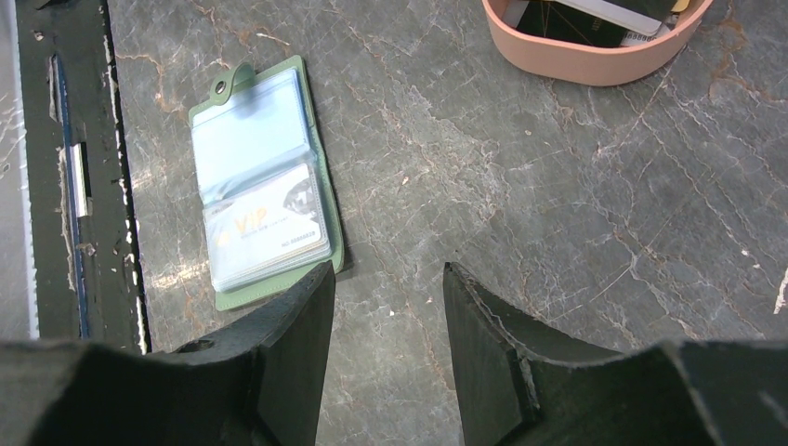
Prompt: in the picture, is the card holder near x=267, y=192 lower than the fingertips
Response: no

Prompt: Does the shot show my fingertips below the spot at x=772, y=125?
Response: yes

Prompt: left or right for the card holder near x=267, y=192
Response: left

